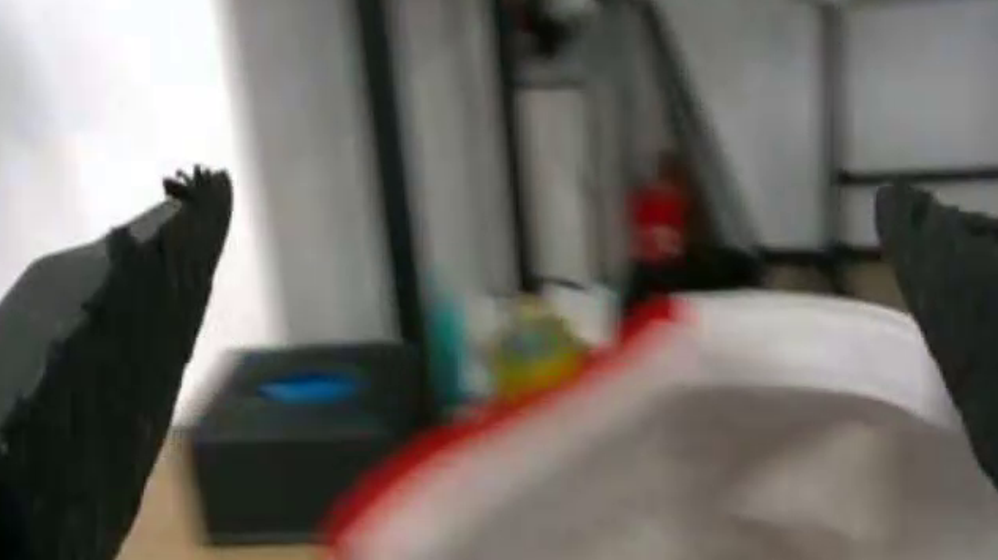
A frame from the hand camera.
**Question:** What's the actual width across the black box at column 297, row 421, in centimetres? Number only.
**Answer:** 19.4

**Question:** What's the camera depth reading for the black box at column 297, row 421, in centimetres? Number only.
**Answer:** 69.2

